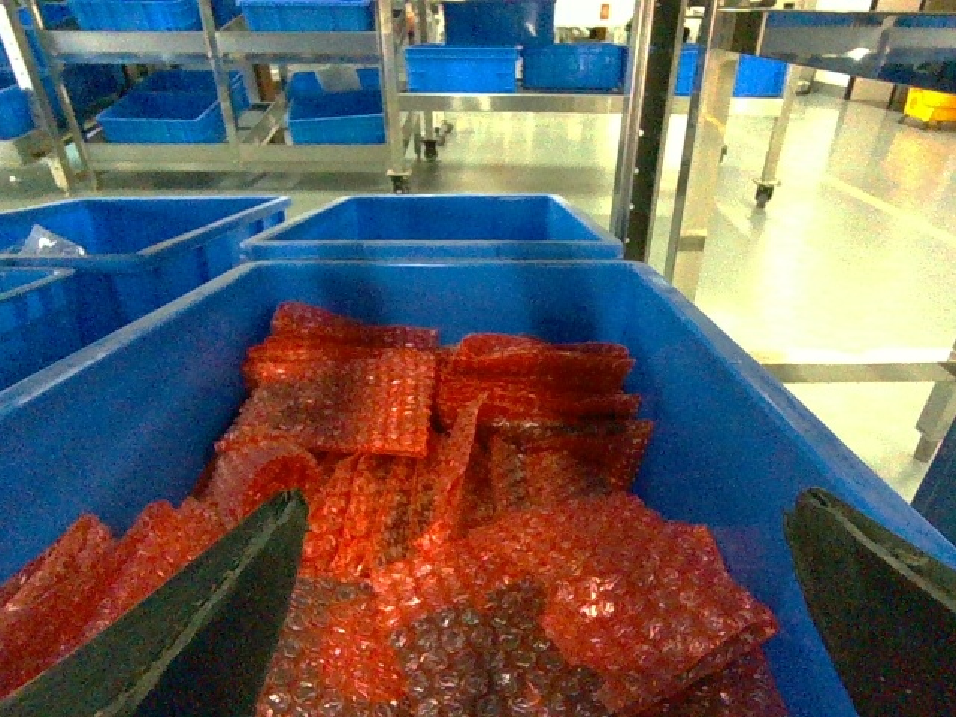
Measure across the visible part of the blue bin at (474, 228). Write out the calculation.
Real size ≈ 34.6 cm
Edges: (275, 228), (599, 228)
Size in pixels = 599 - 275 = 324 px
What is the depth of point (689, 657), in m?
0.216
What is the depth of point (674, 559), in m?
0.256
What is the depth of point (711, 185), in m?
0.760
